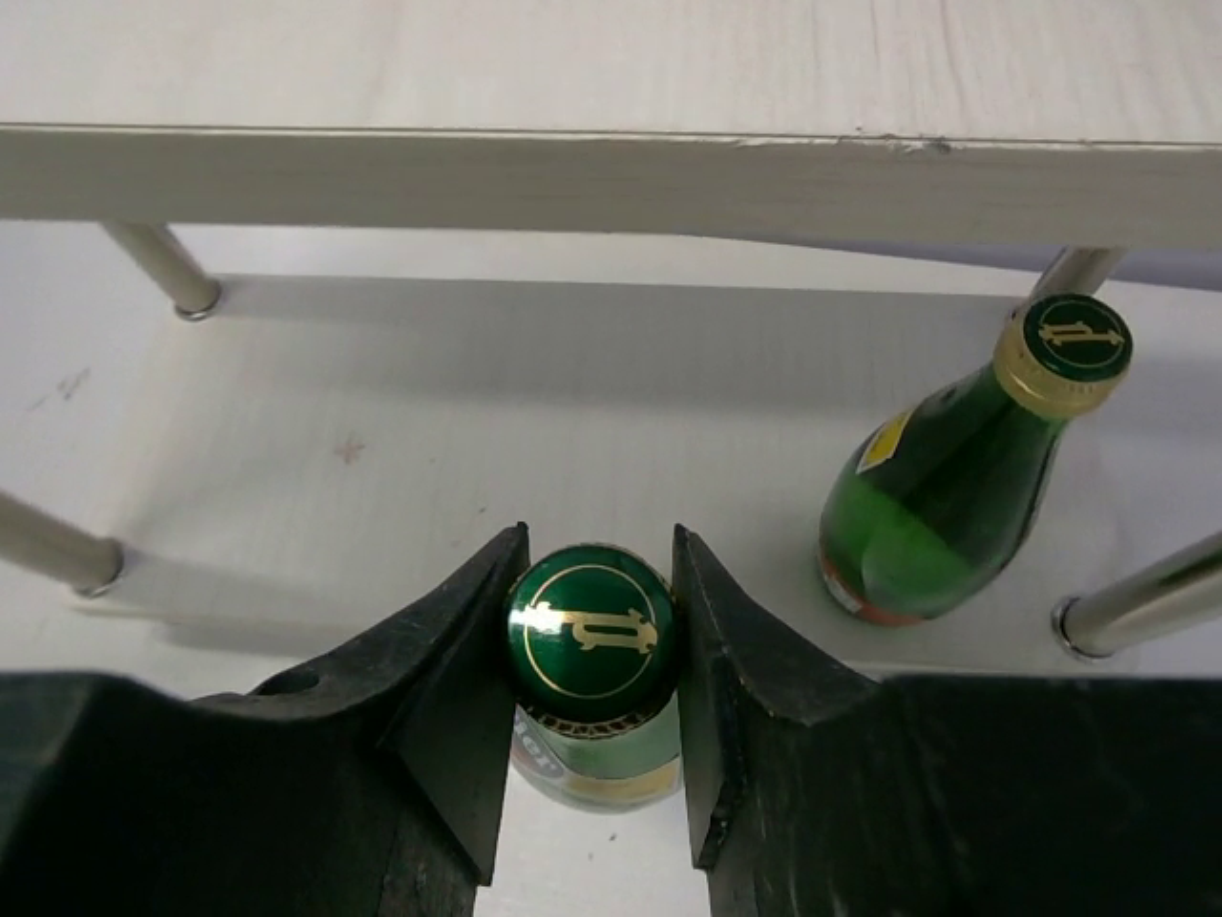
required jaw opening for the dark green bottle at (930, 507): 52 mm
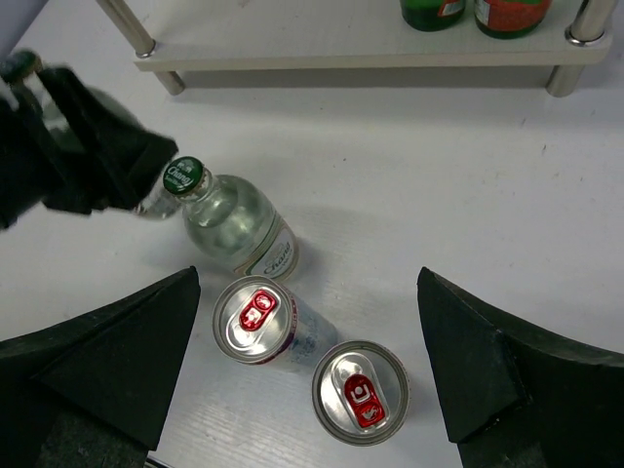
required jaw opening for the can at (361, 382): 50 mm
